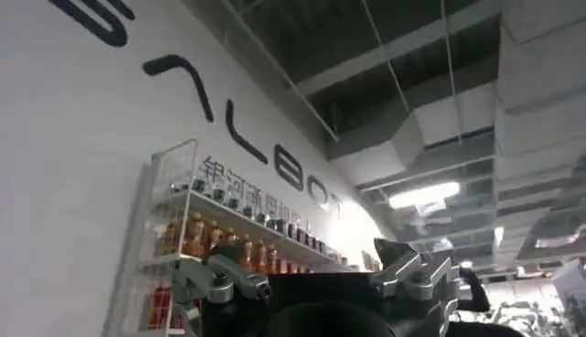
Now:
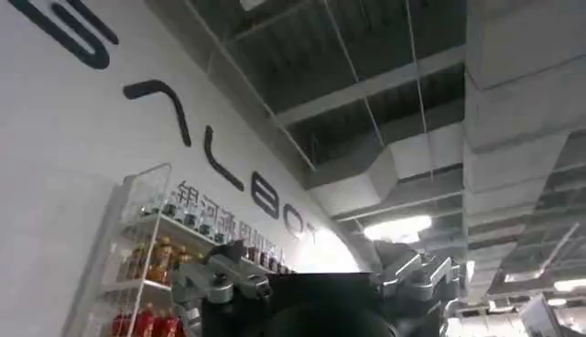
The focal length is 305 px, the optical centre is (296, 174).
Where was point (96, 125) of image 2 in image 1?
[120, 104]
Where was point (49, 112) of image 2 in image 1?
[75, 93]
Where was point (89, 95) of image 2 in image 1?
[110, 74]
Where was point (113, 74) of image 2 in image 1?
[133, 51]
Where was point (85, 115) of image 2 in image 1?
[109, 95]
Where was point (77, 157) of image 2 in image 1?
[105, 138]
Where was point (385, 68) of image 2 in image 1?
[411, 27]
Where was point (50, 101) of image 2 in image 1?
[75, 82]
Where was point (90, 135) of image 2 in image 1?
[115, 114]
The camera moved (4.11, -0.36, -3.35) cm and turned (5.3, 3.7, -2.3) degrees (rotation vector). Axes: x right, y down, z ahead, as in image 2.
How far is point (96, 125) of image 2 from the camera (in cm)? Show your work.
Match in image 1: (120, 104)
Lens distortion: small
With the camera's turn undone = (120, 104) rotated by (-5.3, -3.7, 2.3) degrees = (99, 123)
Disparity in x = 99 − 96 = 3 px, too small to triangulate
Depth by eye ≈ 161.4 cm
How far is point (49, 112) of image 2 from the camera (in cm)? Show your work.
Match in image 1: (75, 93)
Lens distortion: small
With the camera's turn undone = (75, 93) rotated by (-5.3, -3.7, 2.3) degrees = (52, 110)
Disparity in x = 52 − 49 = 3 px, too small to triangulate
Depth by eye ≈ 142.0 cm
